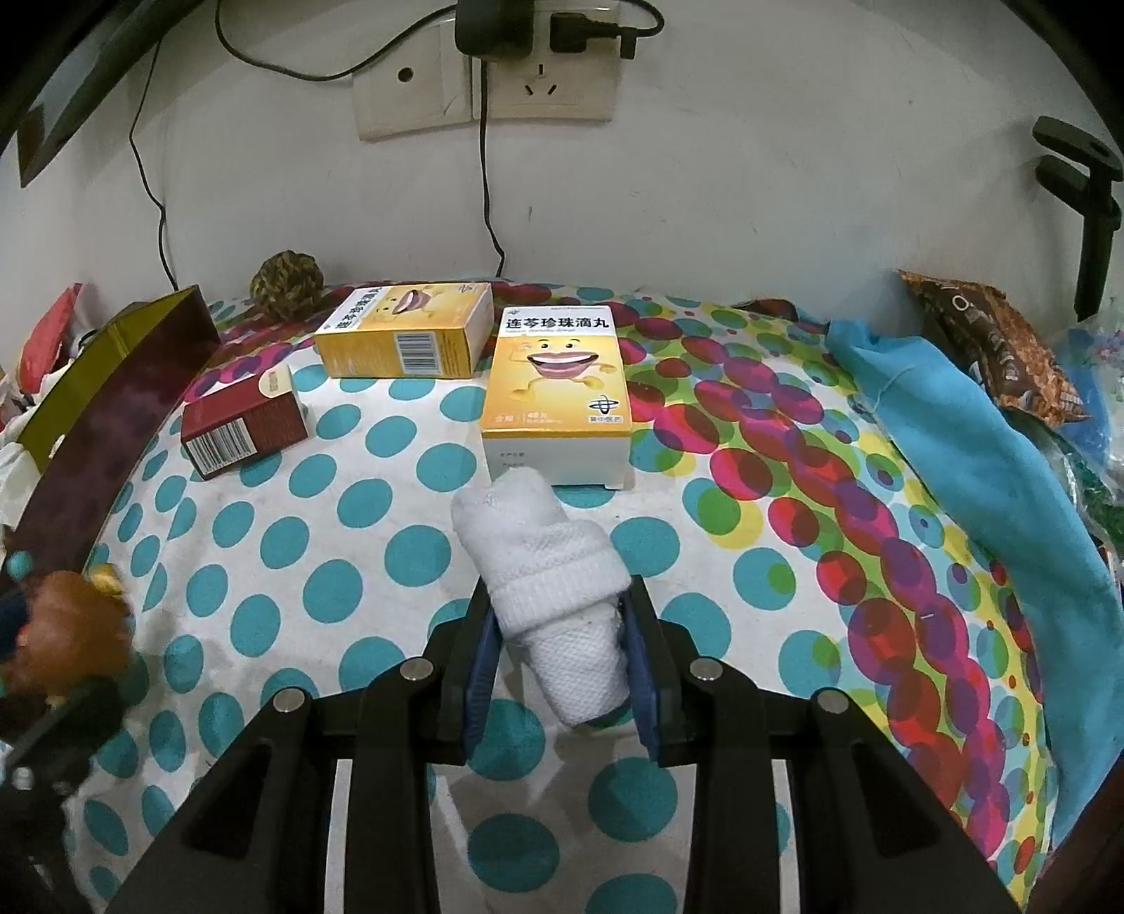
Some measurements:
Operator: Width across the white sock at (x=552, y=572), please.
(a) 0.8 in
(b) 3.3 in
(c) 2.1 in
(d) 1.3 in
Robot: (d)
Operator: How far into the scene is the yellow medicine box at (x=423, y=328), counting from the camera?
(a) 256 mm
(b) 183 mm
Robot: (b)
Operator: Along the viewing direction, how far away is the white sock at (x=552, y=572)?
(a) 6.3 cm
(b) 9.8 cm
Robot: (b)
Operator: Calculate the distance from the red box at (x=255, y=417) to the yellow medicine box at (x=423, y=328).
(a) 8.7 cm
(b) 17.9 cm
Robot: (a)
